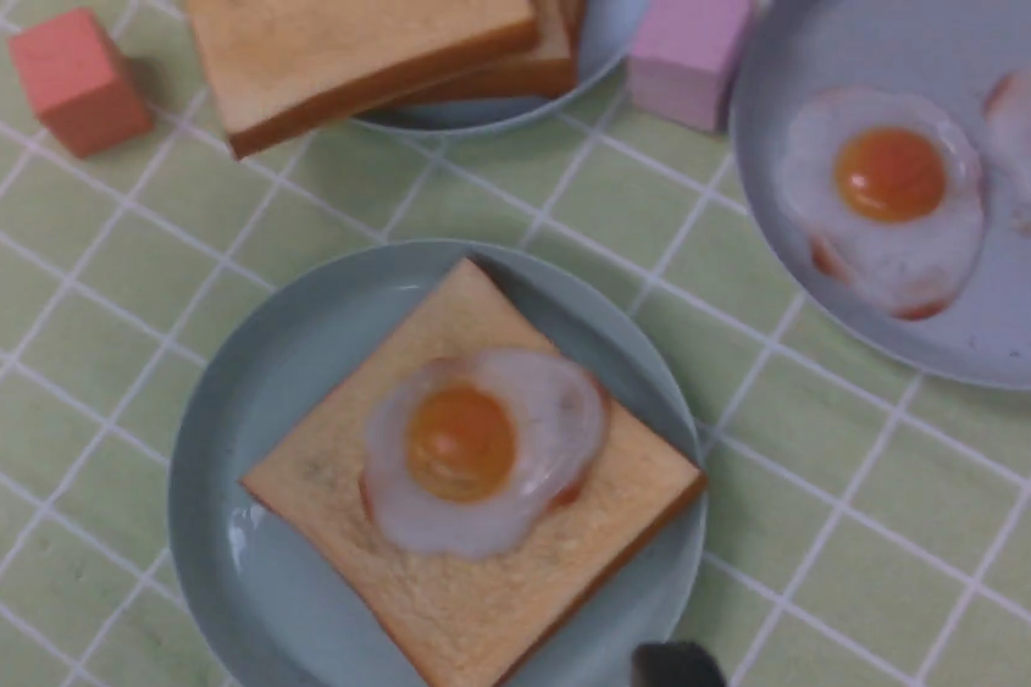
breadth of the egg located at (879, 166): 3 in
